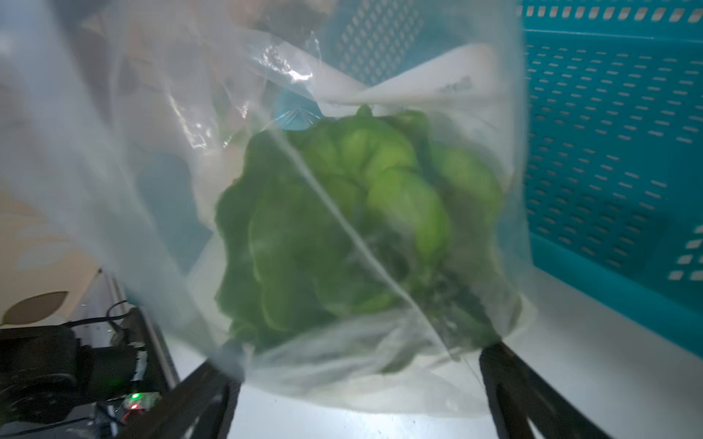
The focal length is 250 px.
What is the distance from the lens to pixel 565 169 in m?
0.208

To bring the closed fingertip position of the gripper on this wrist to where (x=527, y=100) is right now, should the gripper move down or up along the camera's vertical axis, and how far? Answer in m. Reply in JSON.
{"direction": "up", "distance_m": 0.156}

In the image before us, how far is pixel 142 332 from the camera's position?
396mm

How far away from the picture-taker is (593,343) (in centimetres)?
17.1

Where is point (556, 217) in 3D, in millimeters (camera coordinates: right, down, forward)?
(162, 2, 200)

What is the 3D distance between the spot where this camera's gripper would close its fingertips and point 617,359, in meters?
0.190

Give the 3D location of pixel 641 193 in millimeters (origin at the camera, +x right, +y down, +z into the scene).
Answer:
(210, -14, 181)

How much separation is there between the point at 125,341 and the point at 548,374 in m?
0.560

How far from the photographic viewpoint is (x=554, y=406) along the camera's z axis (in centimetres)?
6.5

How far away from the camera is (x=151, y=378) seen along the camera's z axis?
13.84 inches

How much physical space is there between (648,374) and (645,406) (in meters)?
0.018

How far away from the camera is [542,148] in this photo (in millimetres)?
222

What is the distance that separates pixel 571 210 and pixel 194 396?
0.257 metres

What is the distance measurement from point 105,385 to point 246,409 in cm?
21.7

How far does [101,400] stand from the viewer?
0.329 m

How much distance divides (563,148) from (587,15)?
0.125 meters

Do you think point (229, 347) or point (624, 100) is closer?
point (229, 347)

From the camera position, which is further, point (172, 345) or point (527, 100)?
point (172, 345)

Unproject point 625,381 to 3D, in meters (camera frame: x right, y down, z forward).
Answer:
(0.174, 0.101, 0.159)

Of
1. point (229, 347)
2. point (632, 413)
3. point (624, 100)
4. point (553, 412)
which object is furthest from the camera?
point (624, 100)

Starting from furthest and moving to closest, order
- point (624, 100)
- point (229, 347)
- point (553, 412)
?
point (624, 100) → point (229, 347) → point (553, 412)

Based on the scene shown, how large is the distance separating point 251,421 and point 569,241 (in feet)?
1.140

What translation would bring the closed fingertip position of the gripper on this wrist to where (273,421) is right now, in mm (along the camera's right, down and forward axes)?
(-87, 150, 162)

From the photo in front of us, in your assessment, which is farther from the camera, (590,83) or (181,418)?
(590,83)

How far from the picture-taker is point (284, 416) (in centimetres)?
25.3

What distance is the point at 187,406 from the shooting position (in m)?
0.069

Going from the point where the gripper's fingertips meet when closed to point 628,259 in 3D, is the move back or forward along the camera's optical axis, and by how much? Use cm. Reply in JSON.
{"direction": "forward", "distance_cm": 7.8}
